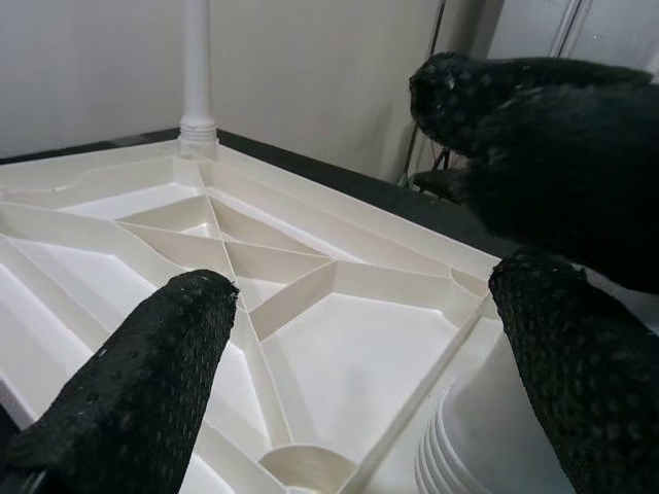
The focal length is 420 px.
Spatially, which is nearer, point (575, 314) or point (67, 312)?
point (575, 314)

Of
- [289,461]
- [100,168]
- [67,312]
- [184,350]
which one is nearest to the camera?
[184,350]

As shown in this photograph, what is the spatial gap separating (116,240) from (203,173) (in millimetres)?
202

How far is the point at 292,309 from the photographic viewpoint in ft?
0.940

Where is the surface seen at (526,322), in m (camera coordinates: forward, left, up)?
(0.082, -0.038, -0.015)

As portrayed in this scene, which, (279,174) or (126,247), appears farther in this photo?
(279,174)

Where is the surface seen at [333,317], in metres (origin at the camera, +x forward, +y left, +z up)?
(0.306, 0.000, -0.052)

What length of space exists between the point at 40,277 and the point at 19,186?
141 mm

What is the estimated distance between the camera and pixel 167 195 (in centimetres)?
46.0

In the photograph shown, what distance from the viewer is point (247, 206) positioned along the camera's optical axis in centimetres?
47.2

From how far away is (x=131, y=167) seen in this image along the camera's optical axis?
1.451ft

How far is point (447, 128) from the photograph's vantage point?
0.074 m

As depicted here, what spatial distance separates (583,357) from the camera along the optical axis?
0.221 ft

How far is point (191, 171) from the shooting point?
48.6 cm

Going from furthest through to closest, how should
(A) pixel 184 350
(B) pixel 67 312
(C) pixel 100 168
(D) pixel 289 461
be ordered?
(C) pixel 100 168 → (B) pixel 67 312 → (D) pixel 289 461 → (A) pixel 184 350

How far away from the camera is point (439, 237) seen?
0.348 meters

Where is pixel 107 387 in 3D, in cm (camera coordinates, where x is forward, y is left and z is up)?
(5.8, 3.1, -2.0)

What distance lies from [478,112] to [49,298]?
0.913ft

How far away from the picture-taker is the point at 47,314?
0.257m

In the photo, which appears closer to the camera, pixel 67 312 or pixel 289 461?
pixel 289 461

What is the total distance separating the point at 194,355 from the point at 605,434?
66 mm

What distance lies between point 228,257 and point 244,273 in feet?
0.074

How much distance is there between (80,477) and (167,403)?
0.055ft
